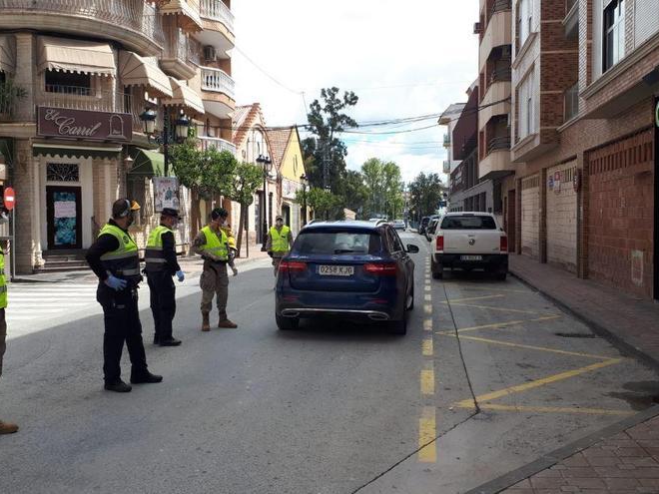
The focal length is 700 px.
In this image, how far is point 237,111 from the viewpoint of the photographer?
142 ft

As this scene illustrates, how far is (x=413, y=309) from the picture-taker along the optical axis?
41.3ft

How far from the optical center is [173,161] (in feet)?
88.1

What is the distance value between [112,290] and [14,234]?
53.8ft

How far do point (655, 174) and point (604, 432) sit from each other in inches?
364

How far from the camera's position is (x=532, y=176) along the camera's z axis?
1083 inches

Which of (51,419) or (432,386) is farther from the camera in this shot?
(432,386)

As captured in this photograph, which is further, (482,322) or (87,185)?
(87,185)

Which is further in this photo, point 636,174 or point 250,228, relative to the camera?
point 250,228

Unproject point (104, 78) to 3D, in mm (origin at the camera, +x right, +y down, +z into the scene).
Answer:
(-7564, -5669, 23383)

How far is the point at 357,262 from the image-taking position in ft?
30.4

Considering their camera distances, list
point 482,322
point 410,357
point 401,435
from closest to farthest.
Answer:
point 401,435, point 410,357, point 482,322

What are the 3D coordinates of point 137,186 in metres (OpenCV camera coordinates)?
(-7.24, -2.29, 26.24)

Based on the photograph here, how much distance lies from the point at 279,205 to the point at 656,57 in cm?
4178

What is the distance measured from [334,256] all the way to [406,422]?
13.0 feet

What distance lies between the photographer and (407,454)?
4949 millimetres

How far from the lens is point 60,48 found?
21793mm

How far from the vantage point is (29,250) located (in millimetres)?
22071

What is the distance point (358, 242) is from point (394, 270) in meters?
0.68

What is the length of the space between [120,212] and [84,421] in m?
2.07

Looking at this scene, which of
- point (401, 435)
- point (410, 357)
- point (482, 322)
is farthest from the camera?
point (482, 322)

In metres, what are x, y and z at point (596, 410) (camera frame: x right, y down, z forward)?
(2.32, 1.42, 6.19)

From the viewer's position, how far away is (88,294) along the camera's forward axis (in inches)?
636
